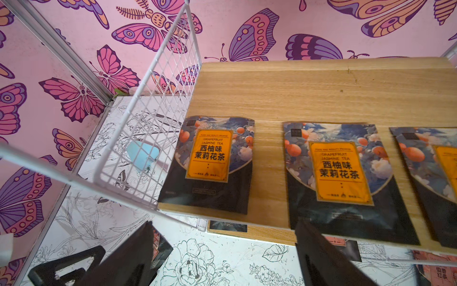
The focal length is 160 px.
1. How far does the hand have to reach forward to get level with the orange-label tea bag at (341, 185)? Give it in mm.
38 millimeters
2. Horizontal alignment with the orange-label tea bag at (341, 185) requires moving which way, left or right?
right
